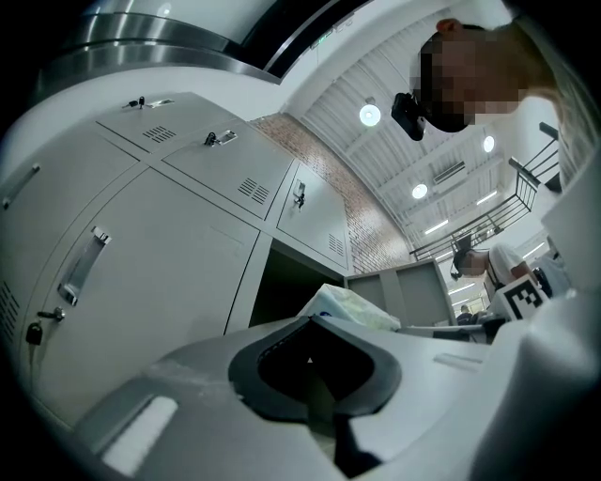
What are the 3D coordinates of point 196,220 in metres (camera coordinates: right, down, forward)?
(-0.173, -0.036, 0.200)

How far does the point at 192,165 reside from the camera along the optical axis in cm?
23.0

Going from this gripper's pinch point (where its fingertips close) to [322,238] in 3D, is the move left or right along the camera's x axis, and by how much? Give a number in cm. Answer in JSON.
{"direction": "right", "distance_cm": 5.1}

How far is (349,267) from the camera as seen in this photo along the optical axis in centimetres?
43.6

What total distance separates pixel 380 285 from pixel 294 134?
2509mm

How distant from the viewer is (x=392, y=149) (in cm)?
313.7

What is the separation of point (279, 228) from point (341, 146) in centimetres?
416.5

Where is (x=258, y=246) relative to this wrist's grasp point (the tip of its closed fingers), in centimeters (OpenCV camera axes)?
(-9.0, -4.5, 14.9)

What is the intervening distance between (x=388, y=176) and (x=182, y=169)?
4896 millimetres

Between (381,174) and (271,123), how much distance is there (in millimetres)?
3498

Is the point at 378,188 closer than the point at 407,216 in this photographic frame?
Yes

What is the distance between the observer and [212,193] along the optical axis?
239 millimetres

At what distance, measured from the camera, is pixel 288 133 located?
6.064 feet

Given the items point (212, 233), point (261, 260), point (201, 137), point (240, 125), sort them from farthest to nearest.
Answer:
1. point (240, 125)
2. point (201, 137)
3. point (261, 260)
4. point (212, 233)

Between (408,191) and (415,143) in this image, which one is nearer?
(415,143)

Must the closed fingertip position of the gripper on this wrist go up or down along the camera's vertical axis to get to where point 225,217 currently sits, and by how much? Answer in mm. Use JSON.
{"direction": "up", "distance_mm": 99}

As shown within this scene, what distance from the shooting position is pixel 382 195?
411.0cm

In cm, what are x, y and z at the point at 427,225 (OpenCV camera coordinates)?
(498.8, -65.5, 455.2)

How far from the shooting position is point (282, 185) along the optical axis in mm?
399

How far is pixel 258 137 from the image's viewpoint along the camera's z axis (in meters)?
0.45

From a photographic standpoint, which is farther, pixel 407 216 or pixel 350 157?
pixel 407 216

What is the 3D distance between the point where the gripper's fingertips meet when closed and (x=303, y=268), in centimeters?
24.7

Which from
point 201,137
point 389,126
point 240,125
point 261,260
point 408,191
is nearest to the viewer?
point 261,260

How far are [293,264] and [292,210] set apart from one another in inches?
5.64

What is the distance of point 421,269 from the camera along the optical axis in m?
0.30

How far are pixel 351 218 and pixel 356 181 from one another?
1.87m

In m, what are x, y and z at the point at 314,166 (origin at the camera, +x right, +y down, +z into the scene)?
(0.157, -1.016, 1.766)
